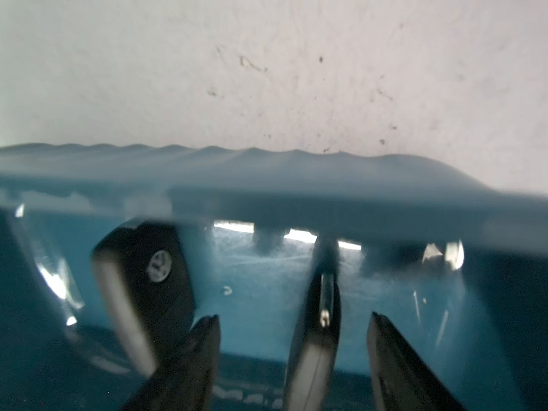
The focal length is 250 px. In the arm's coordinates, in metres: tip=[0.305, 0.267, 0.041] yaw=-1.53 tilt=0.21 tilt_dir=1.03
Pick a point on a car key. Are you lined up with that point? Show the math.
Car key: at (319, 312)
Going straight down, the gripper lands at: (297, 329)
Error right in the image ≈ 0.007 m
Error up in the image ≈ 0.009 m
Image right, in the arm's axes = (cos(yaw), sin(yaw)) = (cos(-1.53), sin(-1.53)) = (0.041, -0.999)
Image up, in the arm's axes = (-sin(yaw), cos(yaw)) = (0.999, 0.041)
Move = error right × image right + error up × image up = 0.007 × (0.041, -0.999) + 0.009 × (0.999, 0.041) = (0.009, -0.007) m
Goal = tip + move = (0.305, 0.267) + (0.009, -0.007) = (0.314, 0.260) m
Distance to move = √(0.009² + (-0.007)²) = 0.011 m
Lined up (within 0.02 m)? 0.011 < 0.02, so yes
